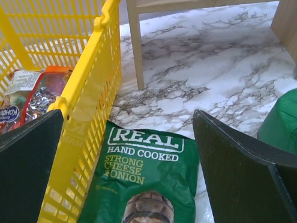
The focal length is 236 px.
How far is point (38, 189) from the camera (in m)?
0.115
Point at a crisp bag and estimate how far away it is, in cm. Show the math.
Location: (144, 174)
Endpoints: (95, 174), (197, 180)
Size in the image = sqrt((197 - 95)**2 + (180 - 174)**2) = 102 px
Physical size ~ 16.7 cm
Depth = focal length * physical size / size in the image = 236 * 16.7 / 102 = 38.6 cm
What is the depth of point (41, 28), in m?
0.525
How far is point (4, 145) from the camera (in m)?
0.089
